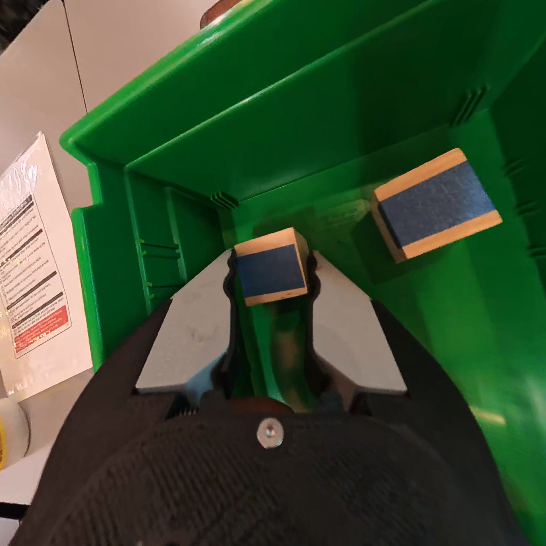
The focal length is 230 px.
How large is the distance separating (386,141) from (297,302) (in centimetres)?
11.8

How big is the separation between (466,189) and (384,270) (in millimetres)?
60

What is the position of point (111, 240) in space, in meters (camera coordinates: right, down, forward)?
(-0.076, -0.015, 0.108)

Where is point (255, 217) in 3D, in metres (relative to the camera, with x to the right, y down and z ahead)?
(-0.014, -0.044, 0.179)

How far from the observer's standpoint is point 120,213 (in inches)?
4.54

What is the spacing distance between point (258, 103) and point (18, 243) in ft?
1.24

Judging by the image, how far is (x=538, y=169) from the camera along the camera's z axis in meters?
0.11

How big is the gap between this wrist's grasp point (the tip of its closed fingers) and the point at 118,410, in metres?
0.11

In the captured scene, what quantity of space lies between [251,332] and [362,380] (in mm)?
125

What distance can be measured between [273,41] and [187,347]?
4.21 inches

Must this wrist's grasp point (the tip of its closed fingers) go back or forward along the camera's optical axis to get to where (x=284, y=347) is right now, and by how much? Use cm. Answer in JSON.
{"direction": "forward", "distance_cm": 1.9}

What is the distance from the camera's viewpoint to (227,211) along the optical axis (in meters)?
0.19

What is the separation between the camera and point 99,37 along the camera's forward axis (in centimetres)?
24.3

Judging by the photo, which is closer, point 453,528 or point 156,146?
point 453,528

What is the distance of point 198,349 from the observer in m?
0.07

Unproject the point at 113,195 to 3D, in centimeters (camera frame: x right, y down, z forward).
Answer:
(-8.0, -3.9, 11.4)

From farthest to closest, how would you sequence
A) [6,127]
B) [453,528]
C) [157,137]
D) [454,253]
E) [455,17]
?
1. [6,127]
2. [454,253]
3. [157,137]
4. [455,17]
5. [453,528]

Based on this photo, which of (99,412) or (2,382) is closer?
(99,412)

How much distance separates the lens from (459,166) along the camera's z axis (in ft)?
0.34

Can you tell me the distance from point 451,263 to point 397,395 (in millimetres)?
111

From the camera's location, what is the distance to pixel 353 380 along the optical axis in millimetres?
64

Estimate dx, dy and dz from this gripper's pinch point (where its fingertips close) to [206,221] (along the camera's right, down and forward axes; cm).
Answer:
(-5.0, -2.5, 2.1)

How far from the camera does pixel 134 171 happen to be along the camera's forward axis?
125 mm

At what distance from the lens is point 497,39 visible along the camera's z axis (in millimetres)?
90

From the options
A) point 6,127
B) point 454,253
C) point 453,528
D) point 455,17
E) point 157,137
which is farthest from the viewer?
point 6,127

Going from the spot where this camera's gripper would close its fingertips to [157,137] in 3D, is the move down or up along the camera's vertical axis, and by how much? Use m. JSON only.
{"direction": "up", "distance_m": 0.049}

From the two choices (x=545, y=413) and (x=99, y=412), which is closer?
(x=99, y=412)
